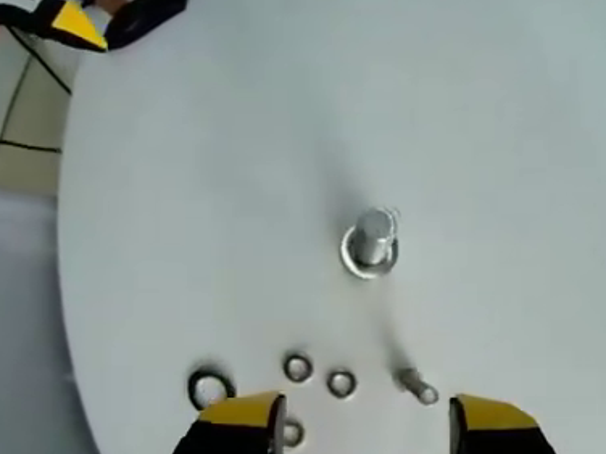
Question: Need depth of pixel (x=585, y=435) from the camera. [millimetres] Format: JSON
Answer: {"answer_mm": 154}

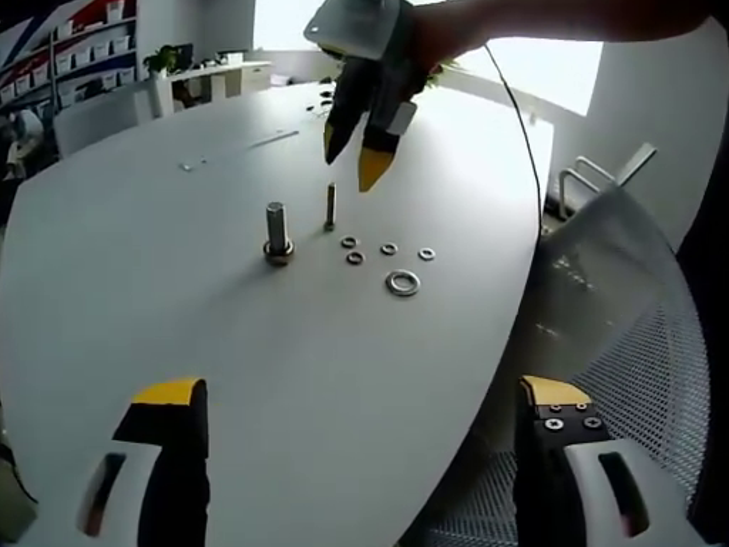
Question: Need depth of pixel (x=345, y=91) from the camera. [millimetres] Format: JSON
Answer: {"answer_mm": 258}

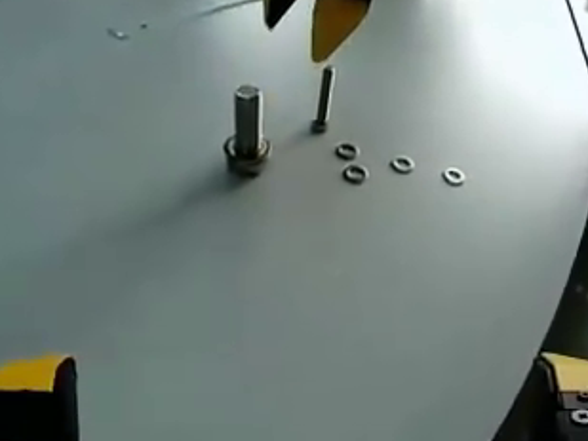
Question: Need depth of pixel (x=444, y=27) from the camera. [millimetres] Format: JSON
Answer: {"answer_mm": 594}

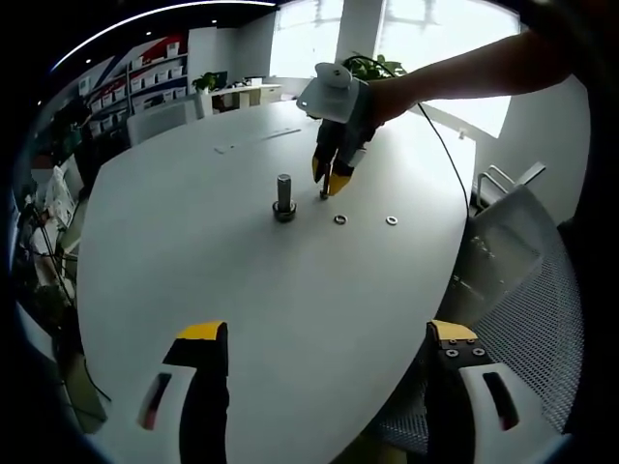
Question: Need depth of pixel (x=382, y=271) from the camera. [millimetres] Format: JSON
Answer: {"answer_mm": 250}

